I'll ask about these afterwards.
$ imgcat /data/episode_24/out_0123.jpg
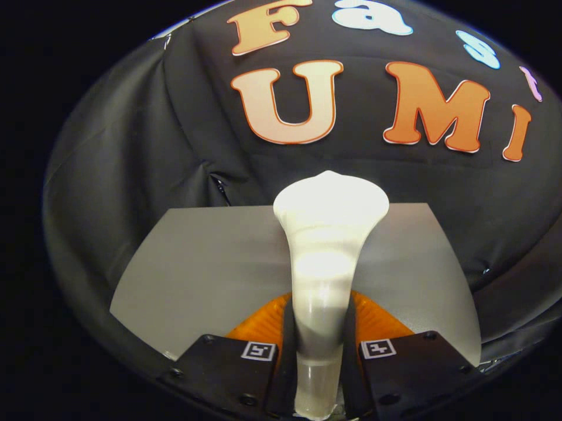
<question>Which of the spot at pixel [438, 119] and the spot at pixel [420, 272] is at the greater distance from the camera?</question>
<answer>The spot at pixel [438, 119].</answer>
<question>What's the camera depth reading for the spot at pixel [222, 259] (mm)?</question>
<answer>224 millimeters.</answer>
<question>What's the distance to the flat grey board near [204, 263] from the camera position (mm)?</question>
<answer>226 millimeters.</answer>
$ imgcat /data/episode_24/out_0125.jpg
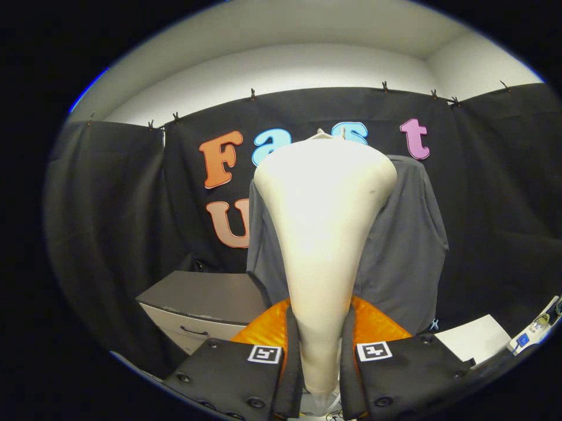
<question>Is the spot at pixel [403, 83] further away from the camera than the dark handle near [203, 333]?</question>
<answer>Yep.</answer>
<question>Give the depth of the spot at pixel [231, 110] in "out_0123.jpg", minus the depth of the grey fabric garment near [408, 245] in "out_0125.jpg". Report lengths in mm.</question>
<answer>261 millimeters.</answer>
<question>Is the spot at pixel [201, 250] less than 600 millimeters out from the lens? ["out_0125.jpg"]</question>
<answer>Nope.</answer>
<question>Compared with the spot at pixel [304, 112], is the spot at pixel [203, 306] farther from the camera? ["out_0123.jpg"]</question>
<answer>Nope.</answer>
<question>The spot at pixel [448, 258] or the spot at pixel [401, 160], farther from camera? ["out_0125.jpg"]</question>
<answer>The spot at pixel [448, 258].</answer>
